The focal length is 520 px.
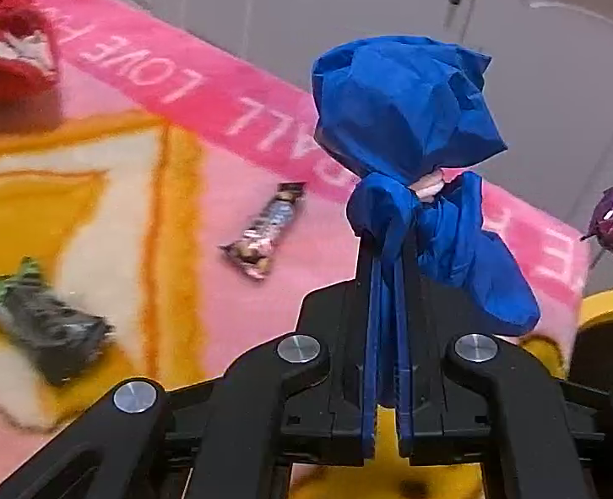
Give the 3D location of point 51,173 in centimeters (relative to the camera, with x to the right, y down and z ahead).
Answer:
(-18.2, -4.4, 33.7)

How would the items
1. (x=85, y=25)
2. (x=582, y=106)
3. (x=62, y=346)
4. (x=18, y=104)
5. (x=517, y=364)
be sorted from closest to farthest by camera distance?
(x=517, y=364) < (x=62, y=346) < (x=18, y=104) < (x=85, y=25) < (x=582, y=106)

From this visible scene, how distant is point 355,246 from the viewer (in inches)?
13.35

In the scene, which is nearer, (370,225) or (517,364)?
(517,364)

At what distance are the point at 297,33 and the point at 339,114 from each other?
3.230 feet

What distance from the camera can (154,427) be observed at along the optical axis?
0.073 meters

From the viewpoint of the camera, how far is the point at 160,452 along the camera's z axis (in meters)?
0.074

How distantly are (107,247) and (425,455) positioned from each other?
0.273 metres

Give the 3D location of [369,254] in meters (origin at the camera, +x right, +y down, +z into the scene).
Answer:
(0.013, 0.001, 0.111)

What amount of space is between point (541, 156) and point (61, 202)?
0.755m

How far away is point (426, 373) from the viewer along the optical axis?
0.269ft

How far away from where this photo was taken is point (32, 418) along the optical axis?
230mm

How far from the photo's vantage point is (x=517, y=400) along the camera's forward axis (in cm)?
7.1

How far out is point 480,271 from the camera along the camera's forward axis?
130 mm

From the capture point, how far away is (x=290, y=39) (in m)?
1.024

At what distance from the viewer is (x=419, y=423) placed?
7.4 cm

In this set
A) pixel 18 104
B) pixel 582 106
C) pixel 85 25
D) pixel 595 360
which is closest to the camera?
pixel 18 104

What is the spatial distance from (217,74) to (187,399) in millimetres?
409

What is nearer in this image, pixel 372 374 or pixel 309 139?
pixel 372 374

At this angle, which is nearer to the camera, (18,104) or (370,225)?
(370,225)

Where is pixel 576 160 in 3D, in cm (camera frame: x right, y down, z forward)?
(44.6, -13.4, 77.2)

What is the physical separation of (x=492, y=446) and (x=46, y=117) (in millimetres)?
403
